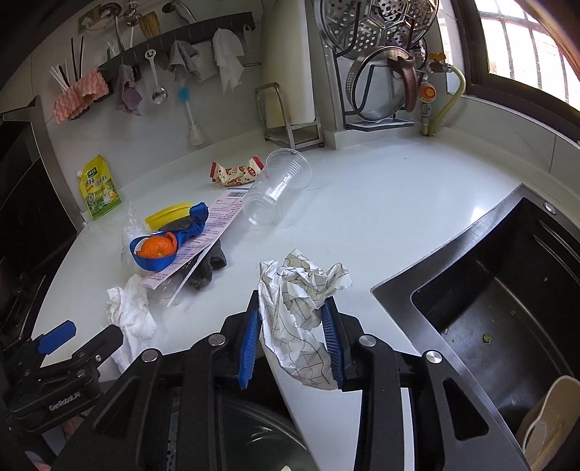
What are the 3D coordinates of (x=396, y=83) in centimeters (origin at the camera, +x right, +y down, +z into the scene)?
(24.5, -38.2, 37.0)

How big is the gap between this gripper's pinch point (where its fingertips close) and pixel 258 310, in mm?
28

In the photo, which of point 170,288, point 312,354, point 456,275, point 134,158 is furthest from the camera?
point 134,158

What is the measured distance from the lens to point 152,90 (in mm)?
410

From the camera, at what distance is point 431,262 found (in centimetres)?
17.9

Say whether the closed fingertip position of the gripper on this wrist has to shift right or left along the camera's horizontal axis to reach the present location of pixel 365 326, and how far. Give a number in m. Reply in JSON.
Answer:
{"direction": "right", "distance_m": 0.054}

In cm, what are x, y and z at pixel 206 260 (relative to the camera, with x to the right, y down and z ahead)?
(-8.4, 1.3, 21.1)

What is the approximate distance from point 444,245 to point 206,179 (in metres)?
0.466

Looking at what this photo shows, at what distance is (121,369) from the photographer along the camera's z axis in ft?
0.464

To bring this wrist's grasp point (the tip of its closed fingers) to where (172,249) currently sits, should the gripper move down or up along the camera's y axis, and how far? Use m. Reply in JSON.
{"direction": "up", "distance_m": 0.035}

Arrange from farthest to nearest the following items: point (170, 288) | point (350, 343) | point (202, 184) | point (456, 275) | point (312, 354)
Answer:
point (202, 184) > point (170, 288) > point (456, 275) > point (312, 354) > point (350, 343)

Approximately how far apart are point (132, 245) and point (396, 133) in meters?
0.579

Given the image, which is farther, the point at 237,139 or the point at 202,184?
the point at 237,139

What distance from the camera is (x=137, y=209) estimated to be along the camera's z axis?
43.4 centimetres

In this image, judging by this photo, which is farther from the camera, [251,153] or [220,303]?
[251,153]

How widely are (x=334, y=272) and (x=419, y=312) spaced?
0.089m

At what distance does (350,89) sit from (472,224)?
31.7 centimetres

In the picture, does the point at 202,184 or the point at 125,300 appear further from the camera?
the point at 202,184

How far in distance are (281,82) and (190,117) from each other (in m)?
0.297

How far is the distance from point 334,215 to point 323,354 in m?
0.192

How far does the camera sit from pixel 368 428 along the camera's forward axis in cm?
4.0

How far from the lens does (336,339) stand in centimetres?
8.1

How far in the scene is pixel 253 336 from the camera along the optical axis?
3.44 inches

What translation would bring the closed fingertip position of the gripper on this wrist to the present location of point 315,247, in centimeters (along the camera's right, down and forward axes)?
(2.4, -3.6, 9.5)

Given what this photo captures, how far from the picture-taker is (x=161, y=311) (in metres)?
0.193

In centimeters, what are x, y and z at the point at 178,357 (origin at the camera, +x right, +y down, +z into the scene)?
(-4.2, 4.1, 6.9)

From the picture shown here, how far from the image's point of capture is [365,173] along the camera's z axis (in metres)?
0.339
